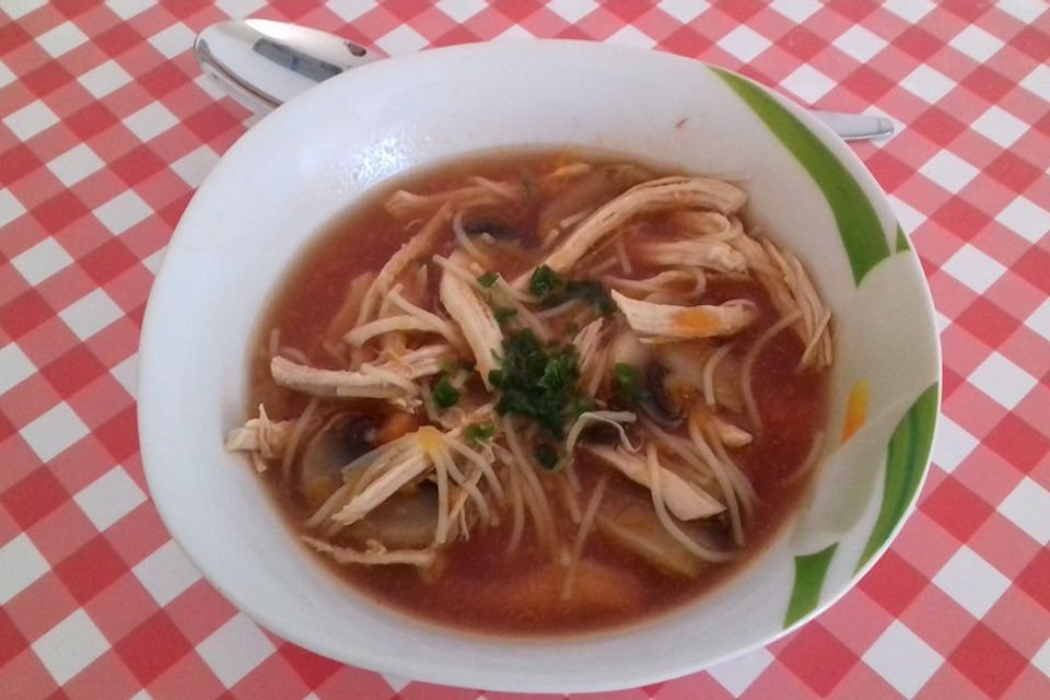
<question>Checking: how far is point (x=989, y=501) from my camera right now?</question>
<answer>36.7 cm</answer>
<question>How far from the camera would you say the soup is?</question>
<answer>36.5 cm</answer>
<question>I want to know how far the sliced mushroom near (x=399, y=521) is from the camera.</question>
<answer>35.2 cm</answer>
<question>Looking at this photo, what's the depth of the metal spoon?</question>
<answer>44.3 cm</answer>
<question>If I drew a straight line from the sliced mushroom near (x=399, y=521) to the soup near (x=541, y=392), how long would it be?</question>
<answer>5.0 cm</answer>
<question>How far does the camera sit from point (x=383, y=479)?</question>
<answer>35.0 cm</answer>
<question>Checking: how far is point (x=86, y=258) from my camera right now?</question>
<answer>41.9 cm</answer>
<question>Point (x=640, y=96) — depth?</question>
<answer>40.0 cm</answer>
